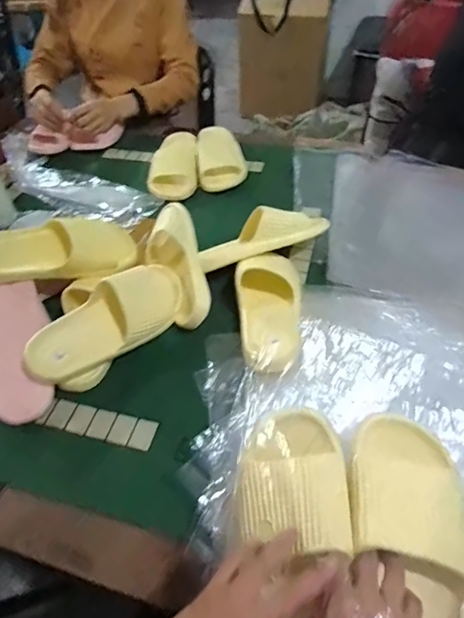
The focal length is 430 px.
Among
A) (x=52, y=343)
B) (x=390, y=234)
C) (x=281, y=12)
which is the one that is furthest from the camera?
(x=281, y=12)

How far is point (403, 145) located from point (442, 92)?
0.463 feet

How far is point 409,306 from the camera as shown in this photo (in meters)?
0.661

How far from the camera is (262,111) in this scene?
2182 millimetres

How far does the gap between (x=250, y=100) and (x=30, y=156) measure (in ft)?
4.887

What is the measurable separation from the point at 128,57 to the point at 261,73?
1.168 m

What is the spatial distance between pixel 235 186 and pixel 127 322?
1.469 ft

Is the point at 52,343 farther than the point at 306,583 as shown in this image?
Yes

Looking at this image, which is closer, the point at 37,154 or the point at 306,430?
the point at 306,430

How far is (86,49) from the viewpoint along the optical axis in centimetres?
110.8

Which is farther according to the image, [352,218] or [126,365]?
[352,218]

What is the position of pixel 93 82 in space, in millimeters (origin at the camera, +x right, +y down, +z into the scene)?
(-385, -629, 1194)

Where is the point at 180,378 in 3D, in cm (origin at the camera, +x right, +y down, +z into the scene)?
(-7.1, 9.7, 59.6)

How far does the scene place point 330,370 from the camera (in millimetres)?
507

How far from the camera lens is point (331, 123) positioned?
1.896 m

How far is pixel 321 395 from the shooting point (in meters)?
0.492

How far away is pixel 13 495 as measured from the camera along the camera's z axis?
521mm

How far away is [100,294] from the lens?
603 millimetres

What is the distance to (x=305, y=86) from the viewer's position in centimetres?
211.5

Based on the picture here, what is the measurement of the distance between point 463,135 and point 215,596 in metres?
1.091

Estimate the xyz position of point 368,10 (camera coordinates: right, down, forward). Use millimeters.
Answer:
(655, -1430, 2058)

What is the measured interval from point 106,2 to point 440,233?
0.964 metres

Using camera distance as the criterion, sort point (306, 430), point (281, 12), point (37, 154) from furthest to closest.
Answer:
point (281, 12) → point (37, 154) → point (306, 430)
